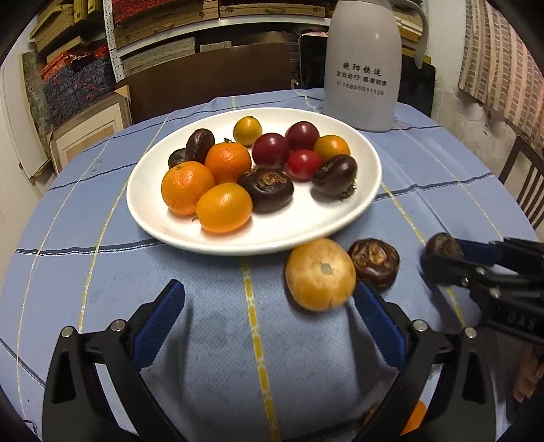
I need the depth offset of the spot at pixel 272,177 relative to the spot at pixel 236,203, please. I need it in millimetres.
=> 27 mm
Compute the depth of the spot at pixel 231,367 in camera coordinates. I need it in millimetres.
=> 101 mm
For this photo, is the spot at pixel 370,214 or the spot at pixel 269,86 closer to the camera?
=> the spot at pixel 370,214
From where this photo was taken, how far away is the spot at pixel 415,85? I need it in millimetres.
=> 874 mm
For this image, is the spot at pixel 284,53 less than 2000 mm away from the camera?
=> yes
